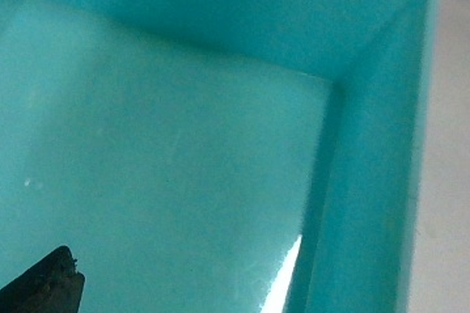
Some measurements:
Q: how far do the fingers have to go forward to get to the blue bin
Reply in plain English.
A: 7.9 inches or so.
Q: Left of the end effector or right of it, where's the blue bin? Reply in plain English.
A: Should be left.
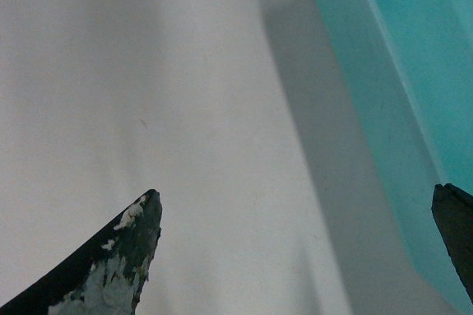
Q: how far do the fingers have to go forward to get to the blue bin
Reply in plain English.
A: 7.4 inches or so.
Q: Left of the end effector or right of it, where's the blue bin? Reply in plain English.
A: Should be right.
